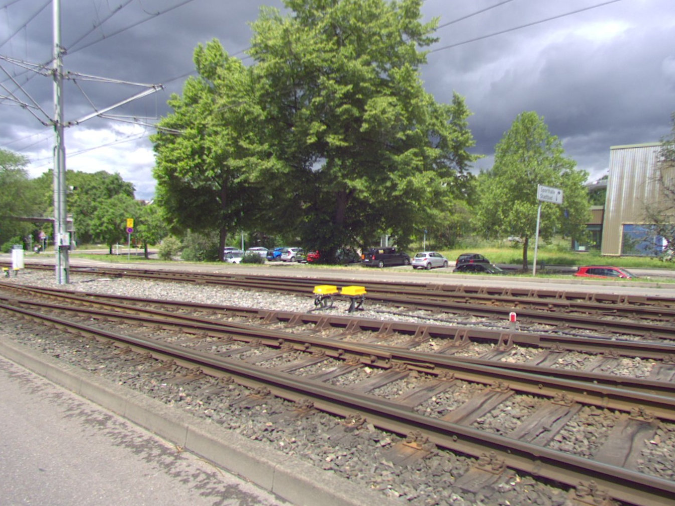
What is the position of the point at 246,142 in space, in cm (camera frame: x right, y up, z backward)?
(-423, 497, -2333)

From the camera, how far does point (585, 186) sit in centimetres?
3810

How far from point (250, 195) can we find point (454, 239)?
3024cm

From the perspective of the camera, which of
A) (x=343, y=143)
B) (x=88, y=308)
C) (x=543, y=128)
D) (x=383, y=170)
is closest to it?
(x=88, y=308)

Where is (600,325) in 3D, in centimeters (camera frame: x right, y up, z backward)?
(384, -102, -715)

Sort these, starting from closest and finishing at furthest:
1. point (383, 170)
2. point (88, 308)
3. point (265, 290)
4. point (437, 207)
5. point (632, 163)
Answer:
point (88, 308) → point (265, 290) → point (383, 170) → point (437, 207) → point (632, 163)

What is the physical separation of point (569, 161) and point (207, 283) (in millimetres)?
29926

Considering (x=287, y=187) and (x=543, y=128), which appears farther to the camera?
(x=543, y=128)

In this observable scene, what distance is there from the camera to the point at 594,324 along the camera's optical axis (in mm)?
7257

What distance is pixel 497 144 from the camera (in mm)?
37980

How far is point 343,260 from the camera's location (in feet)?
88.0

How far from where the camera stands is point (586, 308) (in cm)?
873

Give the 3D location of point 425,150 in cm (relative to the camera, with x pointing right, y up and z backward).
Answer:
(415, 464, -2320)

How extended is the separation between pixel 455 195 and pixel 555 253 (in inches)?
1006

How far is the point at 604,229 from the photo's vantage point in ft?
146

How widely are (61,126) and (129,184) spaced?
6480 cm

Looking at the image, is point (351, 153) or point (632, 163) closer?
point (351, 153)

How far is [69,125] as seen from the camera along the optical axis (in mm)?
17574

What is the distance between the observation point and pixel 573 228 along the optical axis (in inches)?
1436

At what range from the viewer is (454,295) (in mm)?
10595

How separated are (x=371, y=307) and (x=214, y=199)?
2586 cm

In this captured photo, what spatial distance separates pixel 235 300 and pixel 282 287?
104 inches

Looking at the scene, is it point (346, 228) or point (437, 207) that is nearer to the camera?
point (437, 207)
